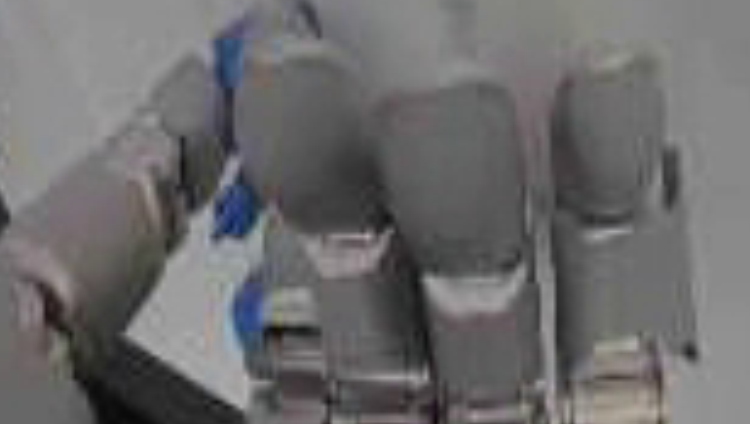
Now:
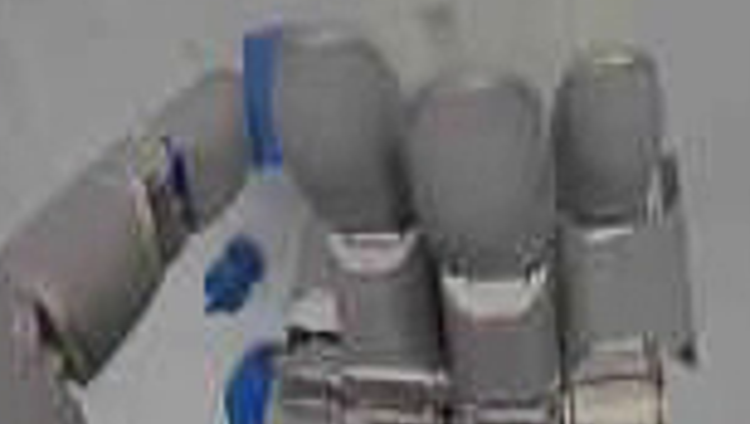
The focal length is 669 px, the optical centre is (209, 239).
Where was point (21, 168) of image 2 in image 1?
[38, 66]
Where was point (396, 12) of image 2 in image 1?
out of view
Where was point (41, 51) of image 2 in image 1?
out of view
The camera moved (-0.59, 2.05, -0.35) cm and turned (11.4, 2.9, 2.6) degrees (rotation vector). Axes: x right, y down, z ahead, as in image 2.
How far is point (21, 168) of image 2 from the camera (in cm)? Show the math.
In image 1: (38, 66)
Lens distortion: too large to triangulate
Depth by eye ≈ 23.5 cm
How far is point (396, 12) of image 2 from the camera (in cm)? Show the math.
In image 1: out of view, so can't triangulate
Depth by eye ≈ 12.2 cm
